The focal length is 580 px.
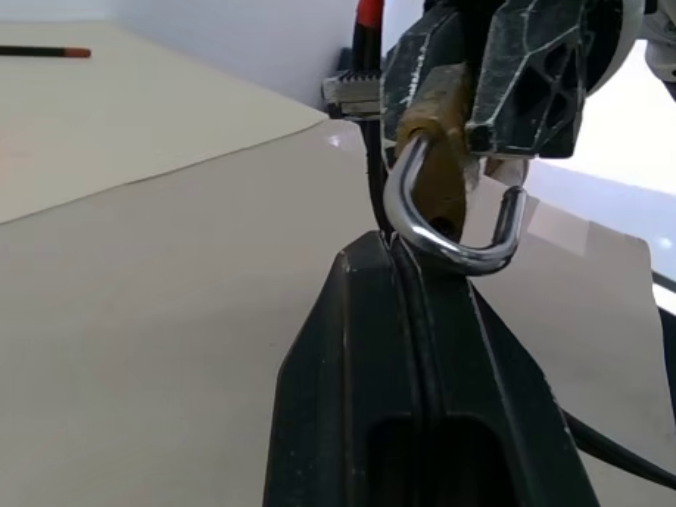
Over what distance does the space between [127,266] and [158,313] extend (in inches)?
1.93

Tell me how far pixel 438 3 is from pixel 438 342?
0.117m

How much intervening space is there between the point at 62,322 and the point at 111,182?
0.174 metres

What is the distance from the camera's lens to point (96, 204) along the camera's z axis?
38.8cm

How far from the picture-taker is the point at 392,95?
4.50 inches

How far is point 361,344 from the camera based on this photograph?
6.7cm

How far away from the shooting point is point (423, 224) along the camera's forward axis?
7.7 cm

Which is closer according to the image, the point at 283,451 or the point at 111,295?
the point at 283,451

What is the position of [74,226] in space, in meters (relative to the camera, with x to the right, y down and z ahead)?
(-0.163, -0.017, 0.356)

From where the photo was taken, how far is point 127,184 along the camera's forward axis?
0.428 metres

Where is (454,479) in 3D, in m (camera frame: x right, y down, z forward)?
(0.012, 0.024, 0.064)

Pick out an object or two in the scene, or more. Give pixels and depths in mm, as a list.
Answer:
- silver shackle (466, 258): 75 mm

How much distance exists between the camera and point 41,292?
0.956 feet

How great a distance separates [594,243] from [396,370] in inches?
22.52

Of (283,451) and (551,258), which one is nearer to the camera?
(283,451)

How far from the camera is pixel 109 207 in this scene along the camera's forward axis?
390 mm

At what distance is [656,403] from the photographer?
0.346m

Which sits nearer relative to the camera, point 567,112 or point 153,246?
point 567,112
